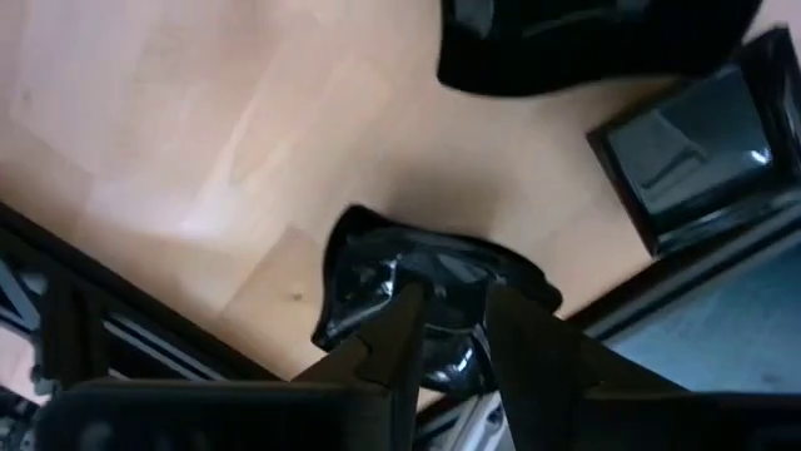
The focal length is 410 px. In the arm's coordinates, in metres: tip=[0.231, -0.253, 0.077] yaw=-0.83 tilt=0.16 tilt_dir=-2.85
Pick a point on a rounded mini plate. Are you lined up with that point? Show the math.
Rounded mini plate: at (363, 271)
Spot straight below the gripper: (440, 179)
Offset right in the picture ≈ -0.034 m
Offset up in the picture ≈ -0.038 m
Picture right, in the arm's axes = (cos(yaw), sin(yaw)) = (cos(-0.83), sin(-0.83)) = (0.675, -0.738)
Picture up, in the arm's axes = (-sin(yaw), cos(yaw)) = (0.738, 0.675)
Move = offset right × picture right + offset up × picture up = -0.034 × (0.675, -0.738) + (-0.038) × (0.738, 0.675) = (-0.051, -0.001) m
New position = tip + move = (0.231, -0.253) + (-0.051, -0.001) = (0.180, -0.254) m
Distance to move = √((-0.051)² + (-0.001)²) = 0.051 m
Lined up (within 0.02 m)? 0.051 ≥ 0.02, so no
